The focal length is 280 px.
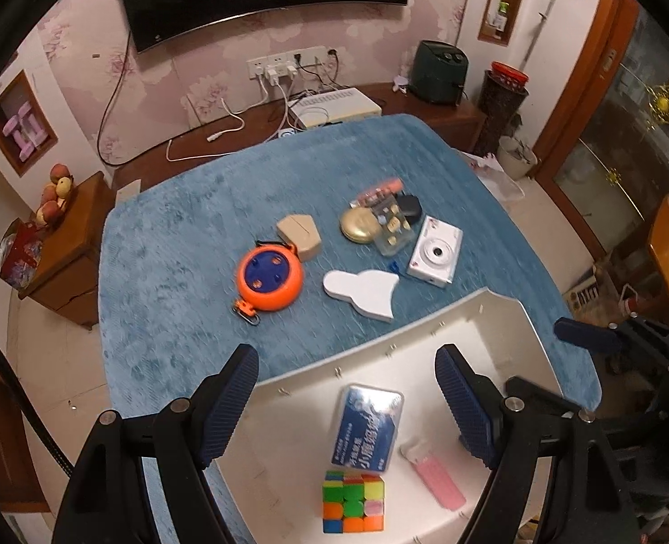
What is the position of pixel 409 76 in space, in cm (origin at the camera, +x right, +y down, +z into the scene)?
(38.0, -102.4, 115.0)

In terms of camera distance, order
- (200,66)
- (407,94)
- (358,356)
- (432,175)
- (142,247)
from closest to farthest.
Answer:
(358,356) → (142,247) → (432,175) → (200,66) → (407,94)

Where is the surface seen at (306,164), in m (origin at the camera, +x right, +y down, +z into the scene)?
(-0.046, -0.172, 0.421)

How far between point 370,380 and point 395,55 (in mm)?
1402

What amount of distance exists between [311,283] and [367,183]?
18.1 cm

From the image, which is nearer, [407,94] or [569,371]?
[569,371]

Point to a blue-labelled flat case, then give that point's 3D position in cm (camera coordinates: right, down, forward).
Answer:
(369, 427), at (3.1, 14.4, 22.7)

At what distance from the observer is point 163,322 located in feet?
0.999

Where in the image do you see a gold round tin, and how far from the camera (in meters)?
(360, 226), 0.347 meters

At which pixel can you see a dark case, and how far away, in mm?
(409, 205), 358 mm

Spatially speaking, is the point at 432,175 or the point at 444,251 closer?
the point at 444,251

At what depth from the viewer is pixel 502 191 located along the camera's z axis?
3.827 feet

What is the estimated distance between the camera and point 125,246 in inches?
13.98

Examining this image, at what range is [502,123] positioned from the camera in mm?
1111

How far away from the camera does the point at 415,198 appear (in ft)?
1.195

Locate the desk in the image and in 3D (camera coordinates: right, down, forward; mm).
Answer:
(171, 253), at (-234, -26, 349)

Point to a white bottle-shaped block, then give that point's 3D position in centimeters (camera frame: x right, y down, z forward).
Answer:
(361, 292), at (3.0, 2.2, 30.6)

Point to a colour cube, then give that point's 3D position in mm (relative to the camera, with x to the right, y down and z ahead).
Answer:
[353,501], at (14, 197, 178)

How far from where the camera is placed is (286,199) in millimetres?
388

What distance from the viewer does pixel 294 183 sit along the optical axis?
15.84 inches

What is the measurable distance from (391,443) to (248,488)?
5.52 inches

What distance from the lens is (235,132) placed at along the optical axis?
3.068 ft

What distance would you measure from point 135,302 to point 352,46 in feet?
4.088
